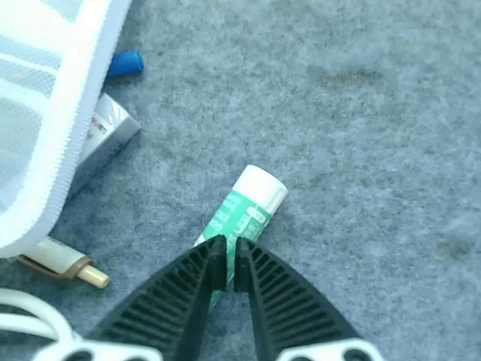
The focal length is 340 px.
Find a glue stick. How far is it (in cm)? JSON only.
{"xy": [252, 204], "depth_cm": 12.6}
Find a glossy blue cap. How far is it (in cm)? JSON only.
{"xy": [124, 63], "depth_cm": 15.2}
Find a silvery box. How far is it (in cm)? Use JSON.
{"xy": [106, 135], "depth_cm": 13.9}
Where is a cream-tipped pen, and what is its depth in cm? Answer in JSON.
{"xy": [64, 266], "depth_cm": 13.2}
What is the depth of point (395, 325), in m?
0.13
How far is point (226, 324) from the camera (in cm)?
13.6
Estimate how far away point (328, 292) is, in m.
0.14
